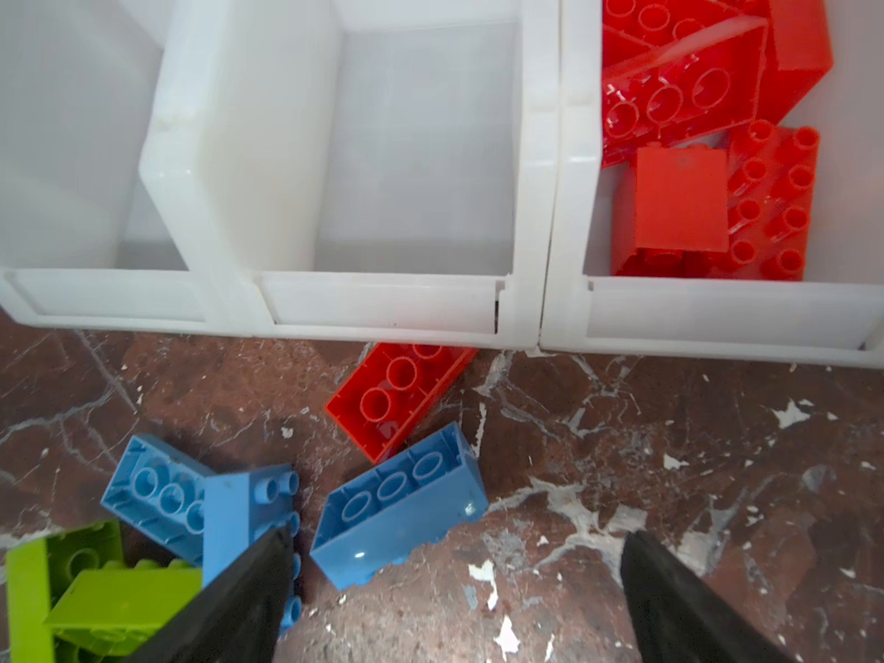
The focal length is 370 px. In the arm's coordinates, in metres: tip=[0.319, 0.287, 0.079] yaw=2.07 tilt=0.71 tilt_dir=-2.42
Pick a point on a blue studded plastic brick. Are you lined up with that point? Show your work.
Blue studded plastic brick: pixel (396, 509)
Spot straight below the gripper: (467, 510)
Error right in the image ≈ -0.025 m
Error up in the image ≈ 0.001 m
Image right, in the arm's axes = (cos(yaw), sin(yaw)) = (cos(2.07), sin(2.07)) = (-0.479, 0.878)
Image up, in the arm's axes = (-sin(yaw), cos(yaw)) = (-0.878, -0.479)
Move = error right × image right + error up × image up = -0.025 × (-0.479, 0.878) + 0.001 × (-0.878, -0.479) = (0.011, -0.022) m
Target = tip + move = (0.319, 0.287) + (0.011, -0.022) = (0.330, 0.265) m
Length of the move = √(0.011² + (-0.022)²) = 0.025 m
Lined up (within 0.02 m)? 0.025 ≥ 0.02, so no
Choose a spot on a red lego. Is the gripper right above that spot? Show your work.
Red lego: pixel (404, 376)
Spot straight below the gripper: (467, 510)
Error right in the image ≈ -0.028 m
Error up in the image ≈ 0.047 m
Image right, in the arm's axes = (cos(yaw), sin(yaw)) = (cos(2.07), sin(2.07)) = (-0.479, 0.878)
Image up, in the arm's axes = (-sin(yaw), cos(yaw)) = (-0.878, -0.479)
Move = error right × image right + error up × image up = -0.028 × (-0.479, 0.878) + 0.047 × (-0.878, -0.479) = (-0.028, -0.047) m
Target = tip + move = (0.319, 0.287) + (-0.028, -0.047) = (0.291, 0.240) m
Length of the move = √((-0.028)² + (-0.047)²) = 0.055 m
Lined up (within 0.02 m)? 0.055 ≥ 0.02, so no
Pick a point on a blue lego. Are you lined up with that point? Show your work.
Blue lego: pixel (250, 498)
Spot straight below the gripper: (467, 510)
Error right in the image ≈ -0.085 m
Error up in the image ≈ 0.002 m
Image right, in the arm's axes = (cos(yaw), sin(yaw)) = (cos(2.07), sin(2.07)) = (-0.479, 0.878)
Image up, in the arm's axes = (-sin(yaw), cos(yaw)) = (-0.878, -0.479)
Move = error right × image right + error up × image up = -0.085 × (-0.479, 0.878) + 0.002 × (-0.878, -0.479) = (0.039, -0.076) m
Target = tip + move = (0.319, 0.287) + (0.039, -0.076) = (0.358, 0.211) m
Length of the move = √(0.039² + (-0.076)²) = 0.085 m
Lined up (within 0.02 m)? 0.085 ≥ 0.02, so no
